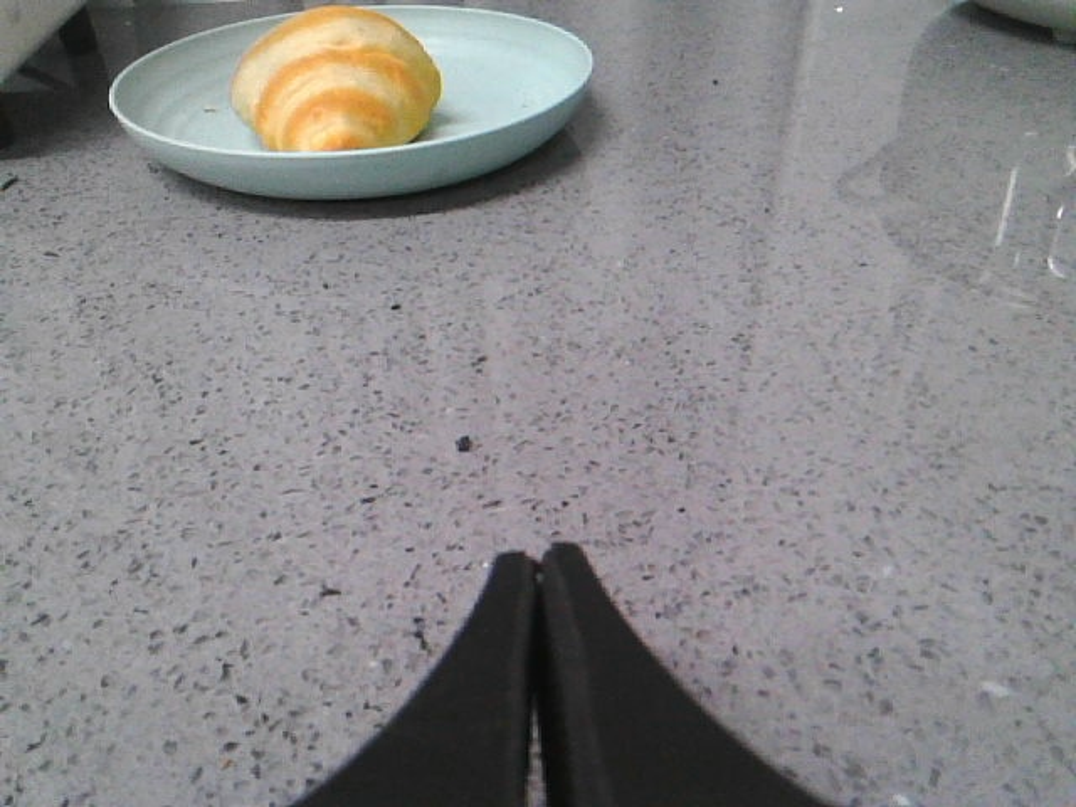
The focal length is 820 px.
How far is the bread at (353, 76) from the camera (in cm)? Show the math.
Real span ≈ 8.4 cm
Opposite edges: (233, 86), (439, 70)
Apparent span = √((439 − 233)² + (86 − 70)²) = 207 px
Distance from the camera = focal length × real span / apparent span = 820 × 8.4 / 207 = 33.3 cm
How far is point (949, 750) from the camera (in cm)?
14.2
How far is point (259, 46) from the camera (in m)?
0.34
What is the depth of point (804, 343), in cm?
23.5
